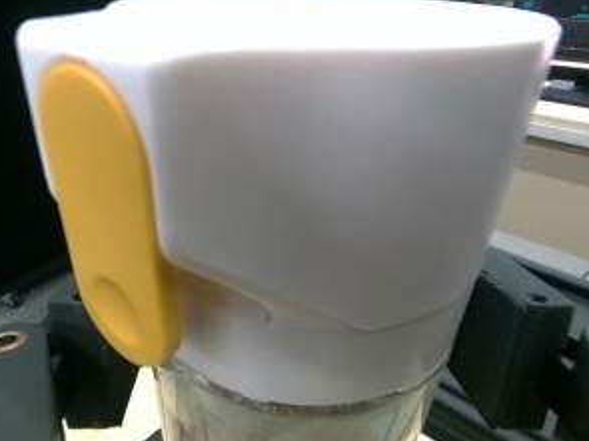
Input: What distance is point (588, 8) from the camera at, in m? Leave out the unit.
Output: 1.8
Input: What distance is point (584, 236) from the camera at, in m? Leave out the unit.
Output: 1.5
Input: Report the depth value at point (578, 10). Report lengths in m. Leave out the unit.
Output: 1.8
